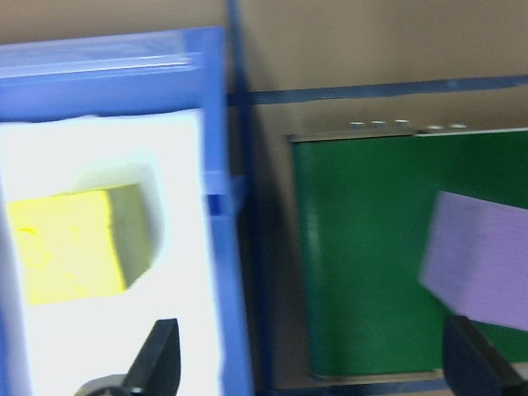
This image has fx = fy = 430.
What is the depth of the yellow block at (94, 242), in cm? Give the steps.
Real size ≈ 8.0 cm
Edges: (19, 255), (148, 234)
Size in the image = √((148 - 19)² + (255 - 234)²) = 131 px
Depth = focal length · real size / size in the image = 430 · 8.0 / 131 = 26.3 cm
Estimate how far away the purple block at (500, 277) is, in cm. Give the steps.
Real size ≈ 6.8 cm
Edges: (491, 322), (516, 208)
Size in the image = √((516 - 491)² + (322 - 208)²) = 117 px
Depth = focal length · real size / size in the image = 430 · 6.8 / 117 = 25.0 cm
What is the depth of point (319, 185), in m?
0.267
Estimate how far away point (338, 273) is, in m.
0.269
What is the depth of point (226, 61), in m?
0.333
